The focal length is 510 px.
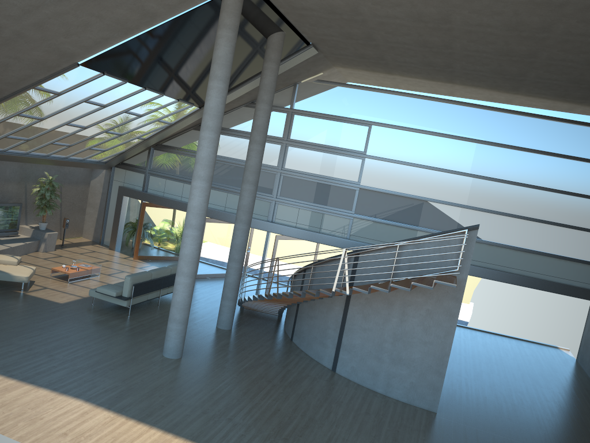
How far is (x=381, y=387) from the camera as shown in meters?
10.0

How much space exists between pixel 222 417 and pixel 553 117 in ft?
38.7

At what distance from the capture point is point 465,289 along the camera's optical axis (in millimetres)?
23786

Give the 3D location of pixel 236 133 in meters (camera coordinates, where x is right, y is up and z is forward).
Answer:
(-1.84, 2.76, 16.05)

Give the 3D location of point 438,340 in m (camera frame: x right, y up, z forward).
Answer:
(2.69, -2.23, 9.57)

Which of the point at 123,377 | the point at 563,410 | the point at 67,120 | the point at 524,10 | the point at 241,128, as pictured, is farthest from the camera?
the point at 241,128

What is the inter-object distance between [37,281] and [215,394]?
684 cm

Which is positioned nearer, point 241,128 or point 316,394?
point 316,394

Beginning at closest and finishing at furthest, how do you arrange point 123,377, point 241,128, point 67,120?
point 123,377 → point 67,120 → point 241,128

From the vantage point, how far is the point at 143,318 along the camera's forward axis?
11.7 metres

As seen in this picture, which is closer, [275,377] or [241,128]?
[275,377]

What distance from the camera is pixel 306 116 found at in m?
15.3

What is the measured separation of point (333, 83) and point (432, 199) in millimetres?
4468

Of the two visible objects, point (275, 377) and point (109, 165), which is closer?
point (275, 377)

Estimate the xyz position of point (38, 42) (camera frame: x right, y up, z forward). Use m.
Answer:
(-4.53, 3.15, 9.02)

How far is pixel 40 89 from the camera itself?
35.0ft

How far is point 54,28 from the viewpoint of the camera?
8724 mm

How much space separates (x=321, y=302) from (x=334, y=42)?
612 cm

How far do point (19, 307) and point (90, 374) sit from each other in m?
3.50

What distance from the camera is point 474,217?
47.8ft

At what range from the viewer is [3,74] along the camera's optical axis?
975cm

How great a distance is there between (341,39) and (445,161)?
16.1 ft

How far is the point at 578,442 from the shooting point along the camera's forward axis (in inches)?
375
